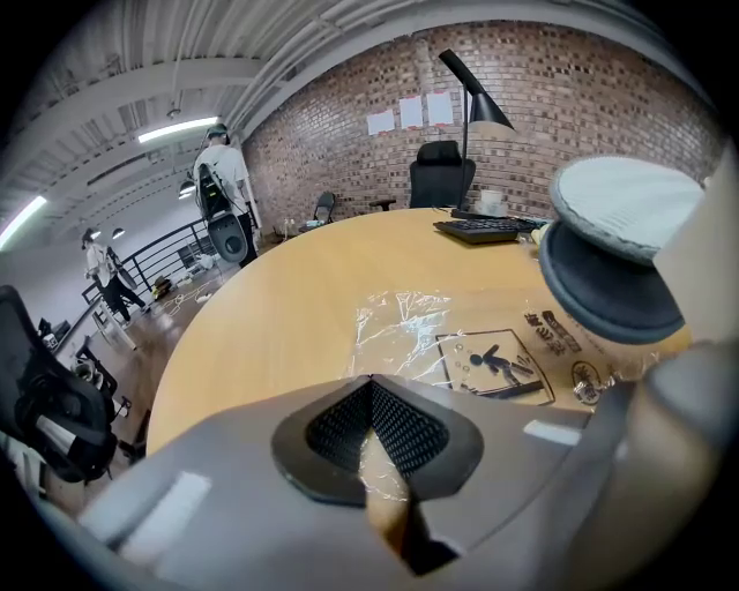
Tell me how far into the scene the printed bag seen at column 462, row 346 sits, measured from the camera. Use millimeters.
126 mm

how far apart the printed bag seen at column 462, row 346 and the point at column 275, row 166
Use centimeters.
387.0 cm

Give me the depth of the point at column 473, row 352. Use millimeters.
120 mm

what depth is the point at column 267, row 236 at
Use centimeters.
370.8 cm

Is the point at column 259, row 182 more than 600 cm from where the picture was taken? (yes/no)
no

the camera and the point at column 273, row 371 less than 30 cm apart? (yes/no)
yes

